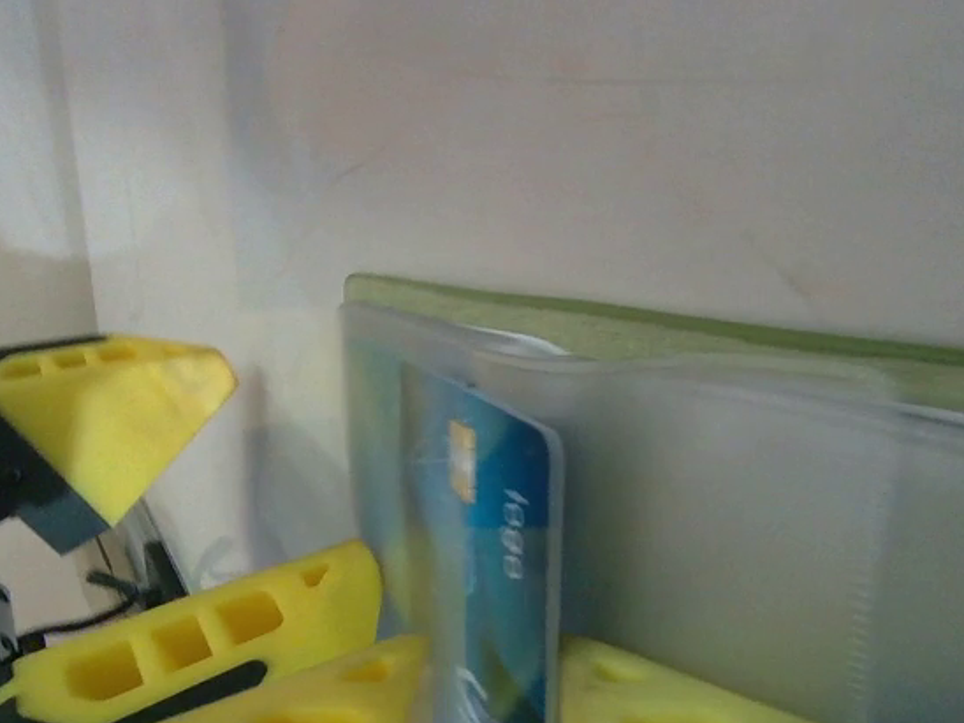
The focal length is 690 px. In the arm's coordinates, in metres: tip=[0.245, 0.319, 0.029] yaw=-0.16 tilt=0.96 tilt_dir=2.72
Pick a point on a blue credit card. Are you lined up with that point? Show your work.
Blue credit card: at (498, 530)
Where the gripper would land if it went straight down: (495, 669)
Offset right in the picture ≈ -0.001 m
Offset up in the picture ≈ 0.020 m
Picture right, in the arm's axes = (cos(yaw), sin(yaw)) = (cos(-0.16), sin(-0.16)) = (0.987, -0.159)
Picture up, in the arm's axes = (-sin(yaw), cos(yaw)) = (0.159, 0.987)
Move = offset right * picture right + offset up * picture up = -0.001 * (0.987, -0.159) + 0.020 * (0.159, 0.987) = (0.002, 0.020) m
Goal = tip + move = (0.245, 0.319) + (0.002, 0.020) = (0.247, 0.339) m
Distance to move = sqrt(0.002^2 + 0.020^2) = 0.02010 m
Lined up (within 0.02 m)? 0.02010 >= 0.02, so no
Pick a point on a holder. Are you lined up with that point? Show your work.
Holder: at (718, 324)
Where the gripper would land if it went straight down: (495, 669)
Offset right in the picture ≈ 0.018 m
Offset up in the picture ≈ 0.047 m
Picture right, in the arm's axes = (cos(yaw), sin(yaw)) = (cos(-0.16), sin(-0.16)) = (0.987, -0.159)
Picture up, in the arm's axes = (-sin(yaw), cos(yaw)) = (0.159, 0.987)
Move = offset right * picture right + offset up * picture up = 0.018 * (0.987, -0.159) + 0.047 * (0.159, 0.987) = (0.025, 0.044) m
Goal = tip + move = (0.245, 0.319) + (0.025, 0.044) = (0.270, 0.363) m
Distance to move = sqrt(0.025^2 + 0.044^2) = 0.051 m
Lined up (within 0.02 m)? 0.051 >= 0.02, so no
